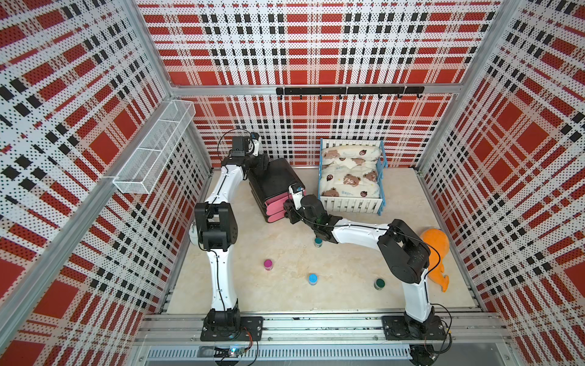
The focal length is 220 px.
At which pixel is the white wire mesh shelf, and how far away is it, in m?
(141, 172), 0.708 m
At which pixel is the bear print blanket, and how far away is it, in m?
(347, 170), 1.103 m
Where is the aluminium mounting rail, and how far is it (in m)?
(180, 328), 0.769 m
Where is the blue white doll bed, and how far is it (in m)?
(352, 173), 1.085 m
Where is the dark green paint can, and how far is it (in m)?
(379, 284), 0.818 m
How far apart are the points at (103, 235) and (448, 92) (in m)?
1.333
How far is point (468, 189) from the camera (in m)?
0.916
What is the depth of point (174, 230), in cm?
96.7
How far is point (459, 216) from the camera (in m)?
0.979
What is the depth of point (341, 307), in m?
0.795
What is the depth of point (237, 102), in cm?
98.1
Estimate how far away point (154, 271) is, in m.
0.831
